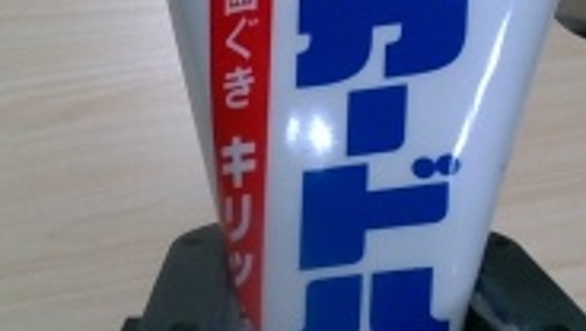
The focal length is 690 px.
pixel (125, 275) depth from viewpoint: 24 cm
tube (x, y): (374, 249)
